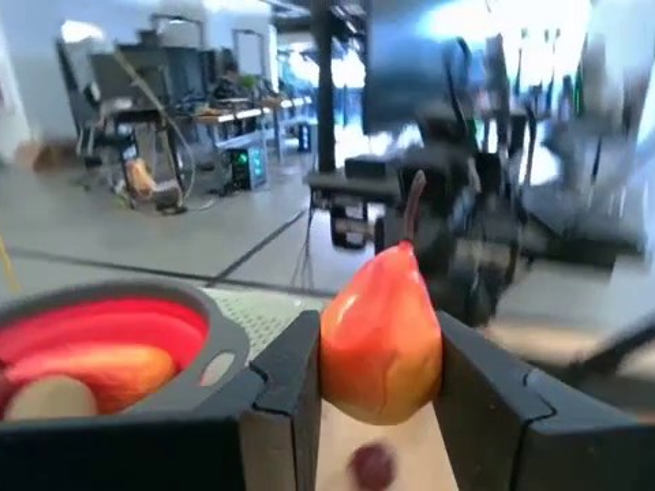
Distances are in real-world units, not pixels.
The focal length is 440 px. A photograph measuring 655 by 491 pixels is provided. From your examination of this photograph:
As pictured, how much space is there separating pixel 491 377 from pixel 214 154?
4.829 metres

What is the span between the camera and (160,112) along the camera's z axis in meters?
4.189

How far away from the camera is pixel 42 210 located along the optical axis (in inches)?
170.44

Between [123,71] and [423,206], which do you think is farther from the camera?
[123,71]

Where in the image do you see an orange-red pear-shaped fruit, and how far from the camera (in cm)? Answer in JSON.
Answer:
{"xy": [381, 338], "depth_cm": 8.5}

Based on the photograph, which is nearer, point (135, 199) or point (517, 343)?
point (517, 343)

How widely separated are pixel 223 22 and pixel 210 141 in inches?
55.91

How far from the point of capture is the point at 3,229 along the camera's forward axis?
3.786m

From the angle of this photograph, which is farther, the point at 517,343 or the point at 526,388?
the point at 517,343

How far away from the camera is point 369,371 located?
0.084m

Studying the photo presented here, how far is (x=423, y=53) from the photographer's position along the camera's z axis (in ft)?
3.469

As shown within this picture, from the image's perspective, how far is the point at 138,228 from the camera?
375.9 centimetres

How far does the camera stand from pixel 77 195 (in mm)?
4791

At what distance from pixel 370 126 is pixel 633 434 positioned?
93.9 cm

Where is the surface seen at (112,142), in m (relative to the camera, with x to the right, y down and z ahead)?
(-2.208, -1.059, 4.569)

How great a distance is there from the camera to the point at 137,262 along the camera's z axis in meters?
3.108

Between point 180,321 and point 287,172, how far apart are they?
16.580 feet

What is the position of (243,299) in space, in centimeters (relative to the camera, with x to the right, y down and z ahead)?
(-9.5, 6.2, 50.6)
